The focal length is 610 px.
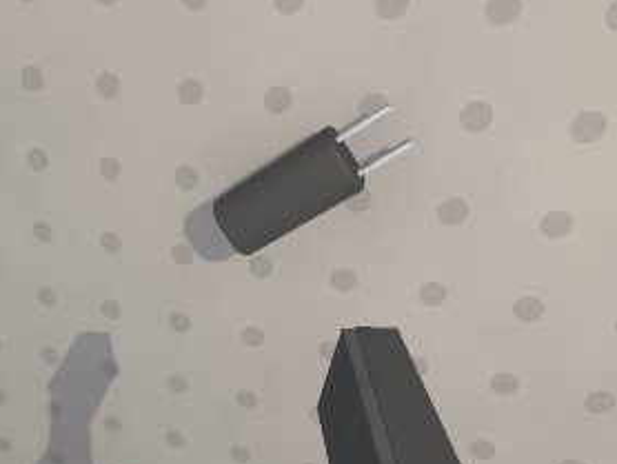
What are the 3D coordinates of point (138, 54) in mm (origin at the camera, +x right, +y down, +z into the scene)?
(-59, -62, 209)

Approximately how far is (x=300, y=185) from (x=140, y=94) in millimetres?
68

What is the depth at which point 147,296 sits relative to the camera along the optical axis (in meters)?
0.241

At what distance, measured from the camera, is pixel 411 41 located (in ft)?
0.659

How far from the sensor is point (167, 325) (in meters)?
0.245

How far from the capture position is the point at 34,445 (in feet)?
0.911

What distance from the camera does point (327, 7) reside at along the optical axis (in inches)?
7.86

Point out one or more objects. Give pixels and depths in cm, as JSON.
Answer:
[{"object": "plug", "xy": [296, 187], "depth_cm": 19.7}]

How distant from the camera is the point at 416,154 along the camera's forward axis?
0.212m

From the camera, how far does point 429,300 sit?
22.9 cm

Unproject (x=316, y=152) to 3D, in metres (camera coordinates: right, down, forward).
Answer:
(0.001, -0.024, 0.194)

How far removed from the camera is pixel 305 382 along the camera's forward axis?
0.246m
